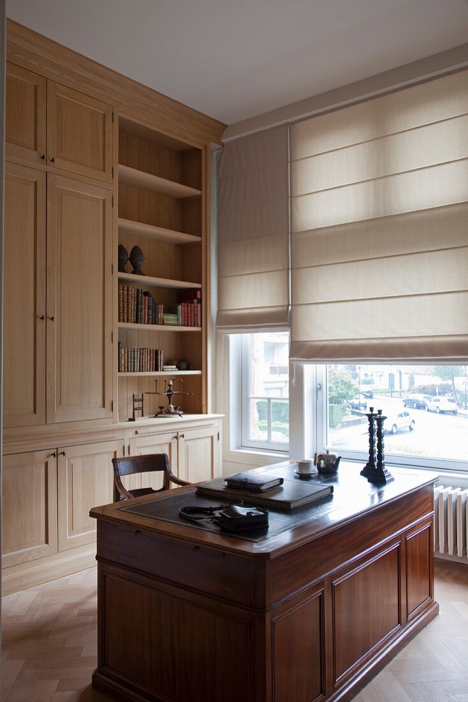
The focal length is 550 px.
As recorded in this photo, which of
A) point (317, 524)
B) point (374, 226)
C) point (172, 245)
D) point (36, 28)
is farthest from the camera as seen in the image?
point (172, 245)

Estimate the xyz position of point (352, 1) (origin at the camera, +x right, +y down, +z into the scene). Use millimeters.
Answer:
(678, -1991, 3152)

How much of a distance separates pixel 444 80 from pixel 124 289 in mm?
2662

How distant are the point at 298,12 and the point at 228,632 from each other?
3.30 metres

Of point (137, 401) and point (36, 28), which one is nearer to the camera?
point (36, 28)

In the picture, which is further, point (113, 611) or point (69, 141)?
point (69, 141)

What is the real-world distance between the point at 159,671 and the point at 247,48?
3586mm

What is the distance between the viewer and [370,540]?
2.44m

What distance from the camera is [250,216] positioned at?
15.8 ft

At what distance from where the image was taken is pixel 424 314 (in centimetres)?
377

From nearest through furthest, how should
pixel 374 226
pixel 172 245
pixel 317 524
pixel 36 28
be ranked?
pixel 317 524, pixel 36 28, pixel 374 226, pixel 172 245

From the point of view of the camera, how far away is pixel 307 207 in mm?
4406

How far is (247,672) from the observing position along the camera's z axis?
6.07 ft

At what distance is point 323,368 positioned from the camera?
4531 millimetres

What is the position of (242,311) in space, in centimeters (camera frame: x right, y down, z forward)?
(8, -35, 486)

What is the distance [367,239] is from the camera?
13.3 ft

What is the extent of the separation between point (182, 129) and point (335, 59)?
1397 mm

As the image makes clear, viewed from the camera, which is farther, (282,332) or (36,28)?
(282,332)

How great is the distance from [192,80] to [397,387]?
8.98 feet

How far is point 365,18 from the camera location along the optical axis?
3316 millimetres

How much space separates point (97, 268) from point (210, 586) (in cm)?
255

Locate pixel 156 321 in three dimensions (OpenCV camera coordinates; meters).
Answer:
(-0.63, -0.24, 4.50)

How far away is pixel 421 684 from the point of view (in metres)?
2.40
